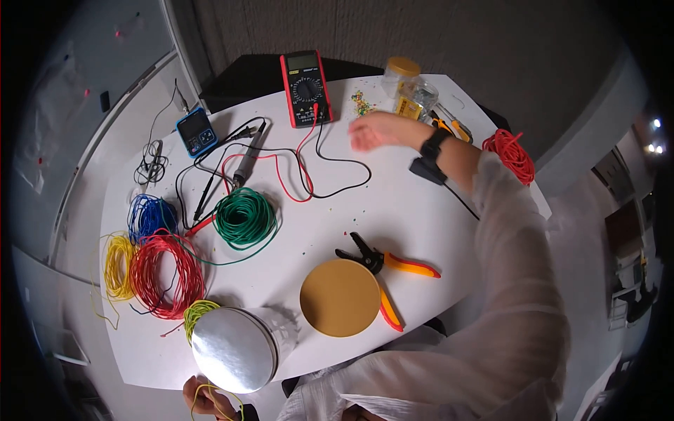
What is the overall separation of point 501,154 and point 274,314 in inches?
22.20

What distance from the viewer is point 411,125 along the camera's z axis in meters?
0.337

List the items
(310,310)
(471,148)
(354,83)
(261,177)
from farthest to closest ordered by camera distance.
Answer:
(354,83) → (261,177) → (471,148) → (310,310)

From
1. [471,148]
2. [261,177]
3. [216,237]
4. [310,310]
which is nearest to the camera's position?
[310,310]

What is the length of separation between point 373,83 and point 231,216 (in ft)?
1.629

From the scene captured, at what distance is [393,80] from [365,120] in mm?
212

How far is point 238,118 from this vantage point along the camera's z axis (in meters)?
0.441

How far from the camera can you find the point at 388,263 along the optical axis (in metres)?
0.320

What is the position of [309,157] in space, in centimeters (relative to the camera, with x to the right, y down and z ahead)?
(-6.0, -9.8, 40.3)

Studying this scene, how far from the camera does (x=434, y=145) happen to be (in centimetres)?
30.0

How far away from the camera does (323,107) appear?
15.96 inches

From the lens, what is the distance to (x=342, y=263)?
22.1cm

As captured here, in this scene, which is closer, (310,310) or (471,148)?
(310,310)

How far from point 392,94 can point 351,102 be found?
118mm

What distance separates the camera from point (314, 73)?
39.0 cm

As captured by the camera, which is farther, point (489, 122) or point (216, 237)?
point (489, 122)

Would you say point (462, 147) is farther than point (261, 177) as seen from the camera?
No

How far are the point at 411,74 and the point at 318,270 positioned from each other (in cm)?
49.9

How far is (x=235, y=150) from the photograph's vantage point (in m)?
0.396

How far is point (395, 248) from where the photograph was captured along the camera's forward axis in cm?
33.7

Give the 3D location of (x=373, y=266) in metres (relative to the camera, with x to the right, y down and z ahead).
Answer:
(0.051, 0.088, 0.320)

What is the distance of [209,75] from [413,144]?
1566mm

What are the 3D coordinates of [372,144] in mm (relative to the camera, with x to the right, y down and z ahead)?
(64, -128, 411)
